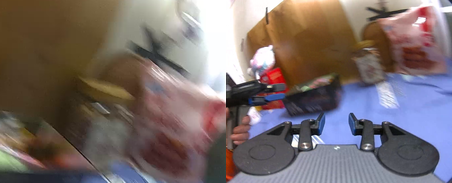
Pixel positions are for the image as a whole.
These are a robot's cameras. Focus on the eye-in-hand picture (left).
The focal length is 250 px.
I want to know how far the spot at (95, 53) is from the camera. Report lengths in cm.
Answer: 45.5cm.
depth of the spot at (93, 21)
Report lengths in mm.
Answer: 422mm.
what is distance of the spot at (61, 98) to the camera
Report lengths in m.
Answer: 0.450m.
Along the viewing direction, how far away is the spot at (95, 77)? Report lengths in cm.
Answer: 48.2cm.
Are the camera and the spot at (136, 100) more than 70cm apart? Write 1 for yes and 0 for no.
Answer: 0
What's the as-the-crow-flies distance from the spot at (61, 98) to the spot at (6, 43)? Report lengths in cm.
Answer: 15.0cm.
